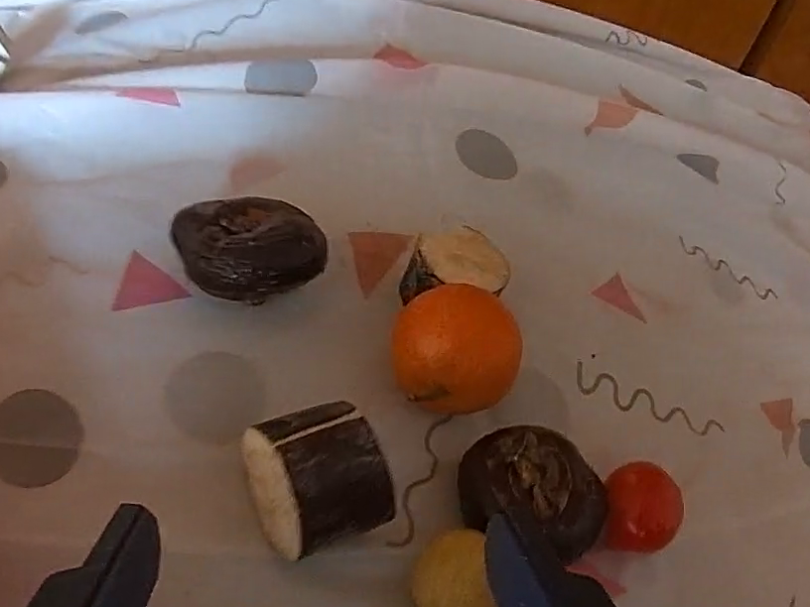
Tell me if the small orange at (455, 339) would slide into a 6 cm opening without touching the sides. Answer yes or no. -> Yes
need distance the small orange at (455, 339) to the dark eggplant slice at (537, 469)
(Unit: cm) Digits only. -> 4.3
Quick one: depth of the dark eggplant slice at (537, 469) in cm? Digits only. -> 15.8
